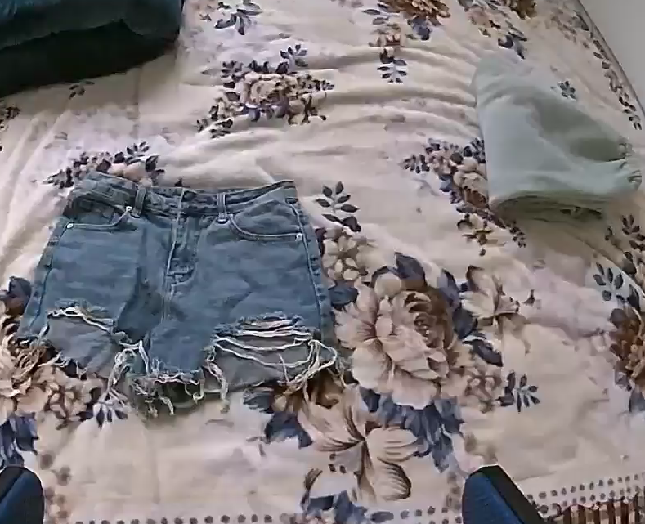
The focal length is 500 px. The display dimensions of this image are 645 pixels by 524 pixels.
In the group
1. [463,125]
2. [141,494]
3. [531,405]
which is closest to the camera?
[141,494]

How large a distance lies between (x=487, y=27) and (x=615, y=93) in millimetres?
342

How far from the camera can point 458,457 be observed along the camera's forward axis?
64.8 cm

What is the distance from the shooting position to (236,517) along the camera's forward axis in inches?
22.52

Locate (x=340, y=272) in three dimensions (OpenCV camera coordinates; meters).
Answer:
(0.026, 0.015, 0.730)

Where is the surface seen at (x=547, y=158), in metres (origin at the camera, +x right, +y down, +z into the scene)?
(0.372, -0.178, 0.764)

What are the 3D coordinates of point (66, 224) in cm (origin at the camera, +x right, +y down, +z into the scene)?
(-39.0, -6.7, 70.7)

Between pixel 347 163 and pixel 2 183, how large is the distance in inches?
22.93

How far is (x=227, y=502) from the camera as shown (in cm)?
57.9

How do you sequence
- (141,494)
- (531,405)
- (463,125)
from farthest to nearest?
(463,125) > (531,405) > (141,494)

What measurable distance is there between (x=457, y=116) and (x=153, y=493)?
80.0cm

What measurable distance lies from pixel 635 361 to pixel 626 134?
0.52 meters

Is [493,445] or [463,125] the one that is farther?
[463,125]

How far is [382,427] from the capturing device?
648mm

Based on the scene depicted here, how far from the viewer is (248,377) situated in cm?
64.8

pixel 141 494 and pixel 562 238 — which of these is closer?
pixel 141 494

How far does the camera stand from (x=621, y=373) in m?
0.73

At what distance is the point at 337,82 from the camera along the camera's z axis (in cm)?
88.4

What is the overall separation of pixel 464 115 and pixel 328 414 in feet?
1.96

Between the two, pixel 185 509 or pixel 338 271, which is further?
pixel 338 271

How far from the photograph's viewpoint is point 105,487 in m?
0.56

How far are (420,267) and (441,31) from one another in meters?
0.56

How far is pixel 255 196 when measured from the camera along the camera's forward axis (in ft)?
2.50
